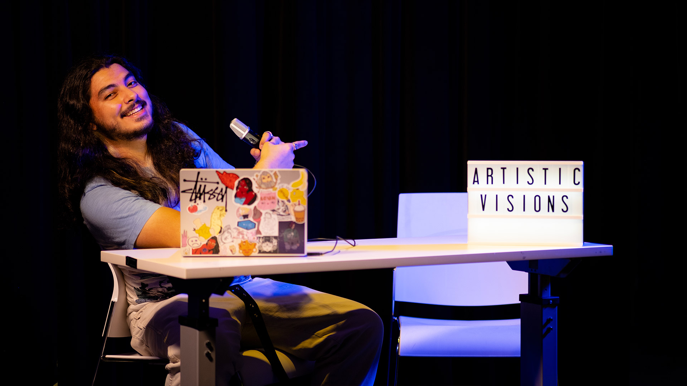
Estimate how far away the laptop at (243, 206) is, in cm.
427.5
